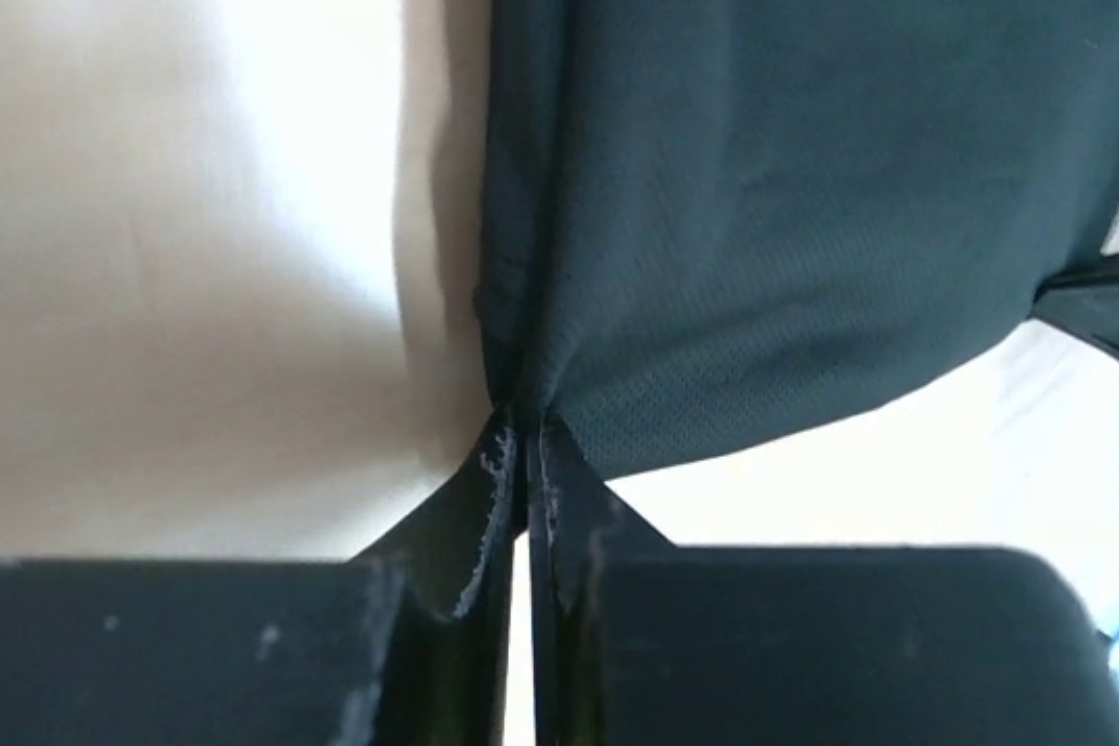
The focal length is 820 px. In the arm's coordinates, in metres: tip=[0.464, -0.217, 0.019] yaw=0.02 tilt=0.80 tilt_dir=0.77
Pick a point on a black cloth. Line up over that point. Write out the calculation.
Black cloth: pixel (813, 128)
Where the gripper would land: (507, 407)
Gap right in the picture ≈ 0.076 m
Gap up in the picture ≈ 0.046 m
Picture right, in the arm's axes = (cos(yaw), sin(yaw)) = (cos(0.02), sin(0.02)) = (1.000, 0.020)
Picture up, in the arm's axes = (-sin(yaw), cos(yaw)) = (-0.020, 1.000)
Move = gap right × picture right + gap up × picture up = 0.076 × (1.000, 0.020) + 0.046 × (-0.020, 1.000) = (0.075, 0.048) m
Goal = tip + move = (0.464, -0.217) + (0.075, 0.048) = (0.539, -0.169) m
Length of the move = √(0.075² + 0.048²) = 0.089 m
Lined up already (within 0.02 m)? 0.089 ≥ 0.02, so no
